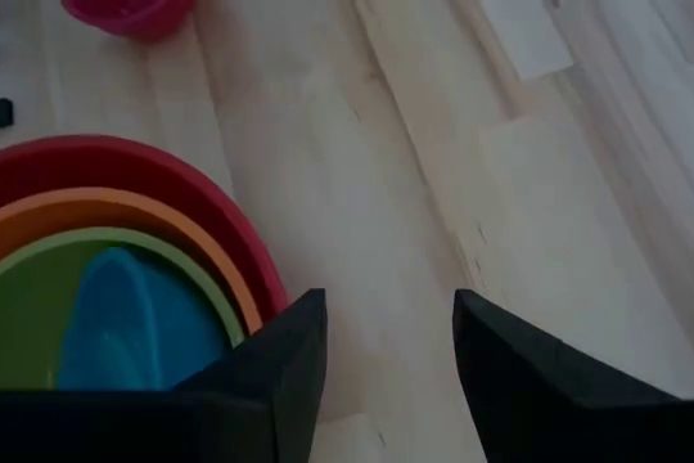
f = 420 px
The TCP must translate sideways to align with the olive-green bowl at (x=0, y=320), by 21 centimeters to the left.
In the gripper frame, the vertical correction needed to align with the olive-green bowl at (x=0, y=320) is 8 centimeters down.
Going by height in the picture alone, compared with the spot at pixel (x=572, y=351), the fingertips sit higher.
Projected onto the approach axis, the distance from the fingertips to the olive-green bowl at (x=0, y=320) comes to 11 centimeters.
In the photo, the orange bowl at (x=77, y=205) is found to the left of the gripper.
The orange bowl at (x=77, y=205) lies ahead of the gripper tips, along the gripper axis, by 12 centimeters.
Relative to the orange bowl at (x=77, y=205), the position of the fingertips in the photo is lower.
